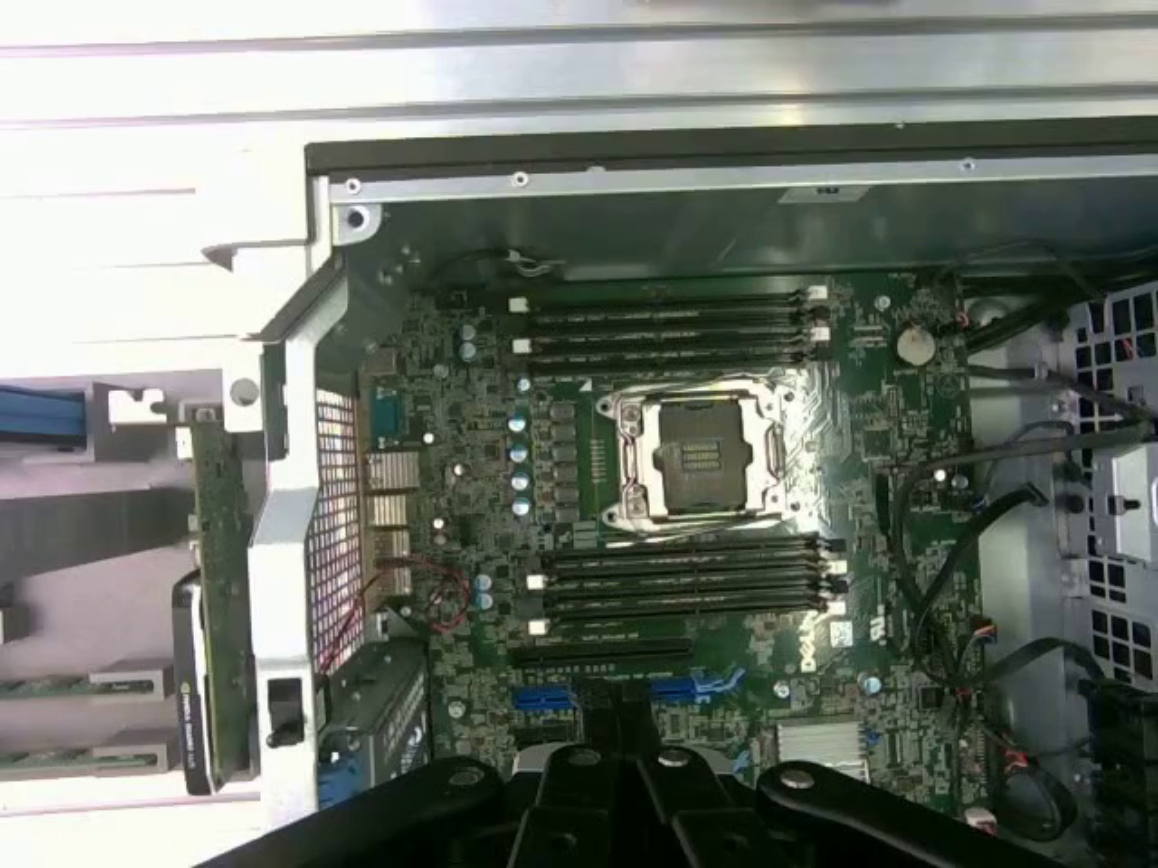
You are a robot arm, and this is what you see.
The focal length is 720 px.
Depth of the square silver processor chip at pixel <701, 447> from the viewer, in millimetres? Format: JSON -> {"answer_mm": 362}
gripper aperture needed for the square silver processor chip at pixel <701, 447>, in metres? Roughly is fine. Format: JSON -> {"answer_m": 0.08}
